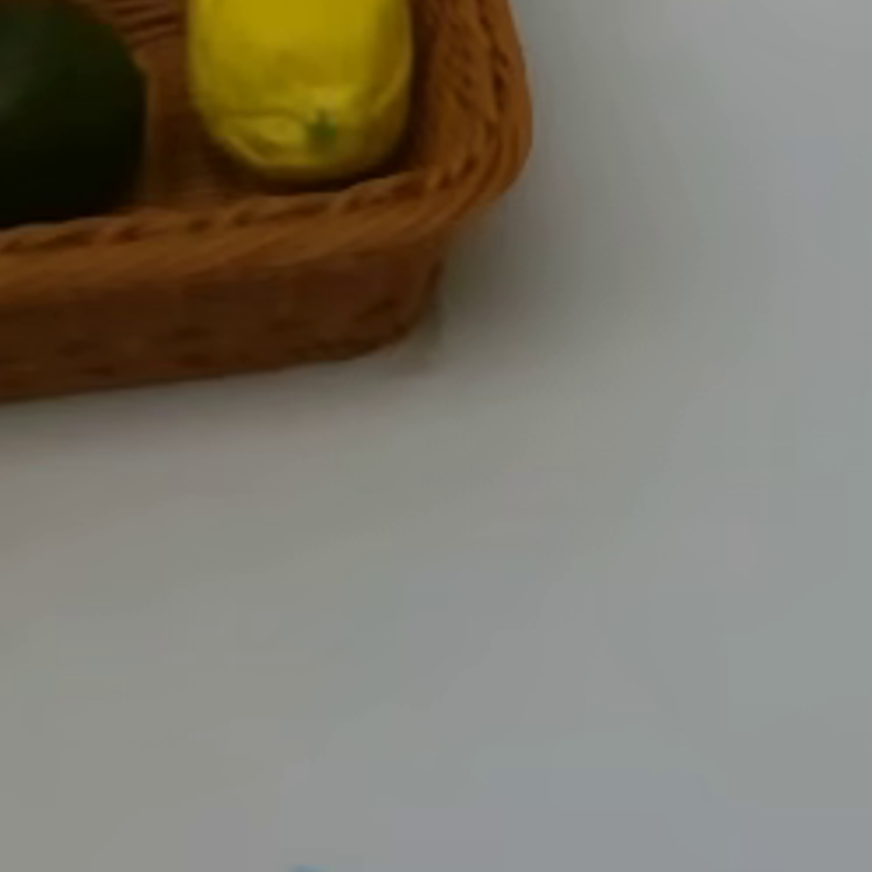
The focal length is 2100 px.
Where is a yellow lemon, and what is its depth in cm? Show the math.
Location: (302, 54)
Edge pixels: (190, 40), (411, 40)
Size in pixels = 411 - 190 = 221 px
Real size ≈ 5.6 cm
Distance from the camera = focal length · real size / size in pixels = 2100 · 5.6 / 221 = 53.2 cm
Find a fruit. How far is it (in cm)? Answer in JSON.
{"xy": [1, 117], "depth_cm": 52.1}
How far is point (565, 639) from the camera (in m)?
0.492
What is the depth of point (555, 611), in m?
0.498
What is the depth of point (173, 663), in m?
0.490
